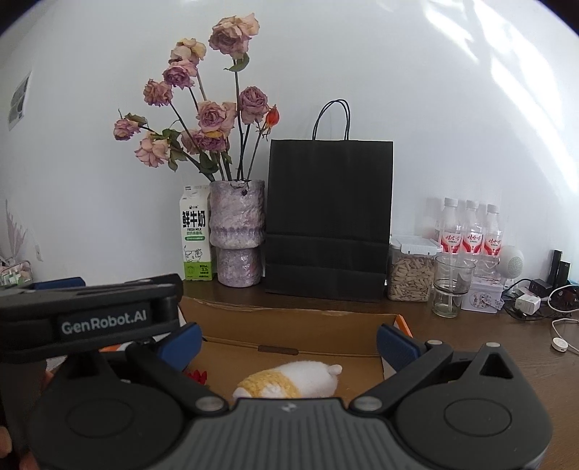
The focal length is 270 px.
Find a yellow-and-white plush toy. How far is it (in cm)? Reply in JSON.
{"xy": [302, 379], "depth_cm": 24.8}
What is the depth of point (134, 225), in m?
0.763
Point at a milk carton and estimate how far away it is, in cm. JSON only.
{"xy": [198, 260], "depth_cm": 63.0}
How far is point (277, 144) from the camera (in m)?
0.517
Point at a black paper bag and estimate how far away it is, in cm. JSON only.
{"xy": [328, 189], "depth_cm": 51.2}
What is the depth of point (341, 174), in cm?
49.9
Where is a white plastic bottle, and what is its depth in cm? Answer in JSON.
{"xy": [449, 229], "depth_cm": 52.6}
